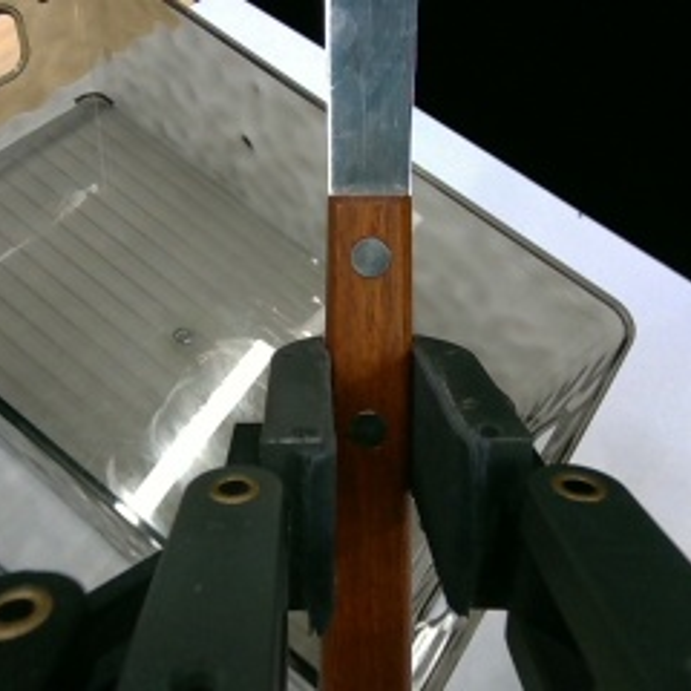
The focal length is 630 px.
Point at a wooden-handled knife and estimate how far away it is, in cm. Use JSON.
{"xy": [369, 306], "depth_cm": 8.8}
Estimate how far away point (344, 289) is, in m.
0.09
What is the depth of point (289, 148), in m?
0.26
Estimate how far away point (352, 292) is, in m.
0.09
